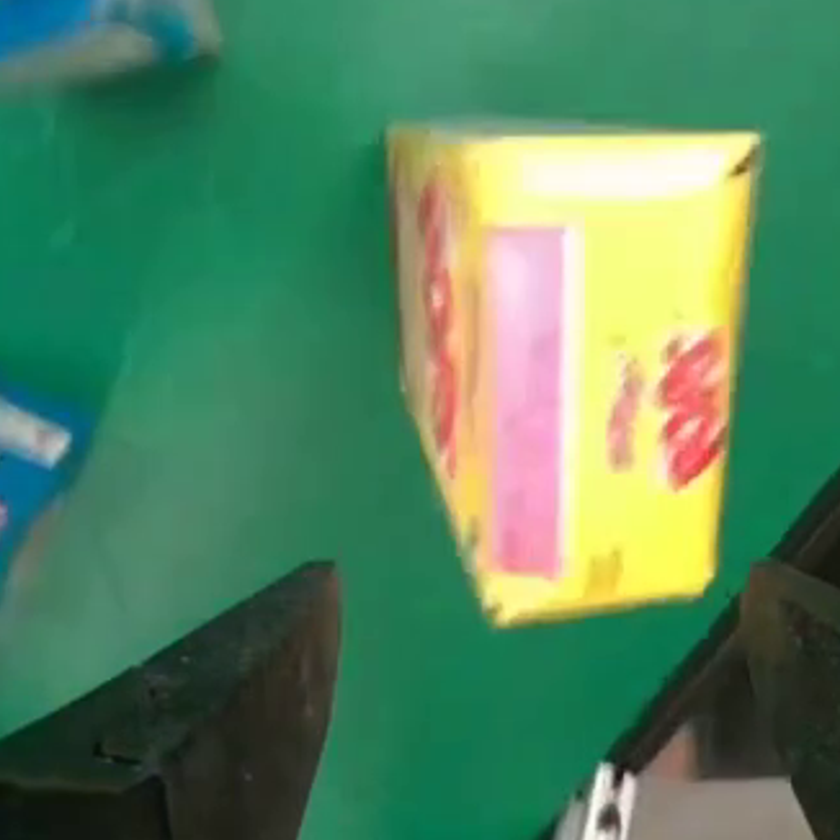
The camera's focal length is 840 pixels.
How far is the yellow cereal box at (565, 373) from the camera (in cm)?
12.3
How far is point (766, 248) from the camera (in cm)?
24.8
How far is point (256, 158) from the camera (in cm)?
21.5
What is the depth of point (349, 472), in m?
0.25
